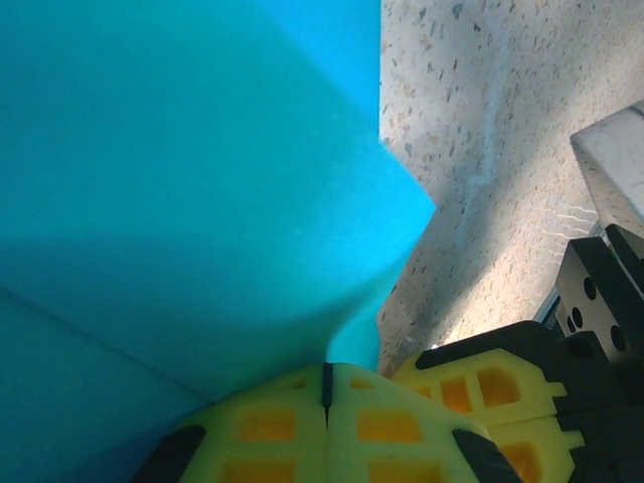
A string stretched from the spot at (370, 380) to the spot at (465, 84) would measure 3.1 in.
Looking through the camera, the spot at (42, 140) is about 1.5 in away.
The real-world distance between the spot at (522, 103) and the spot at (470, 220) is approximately 1.8 in.
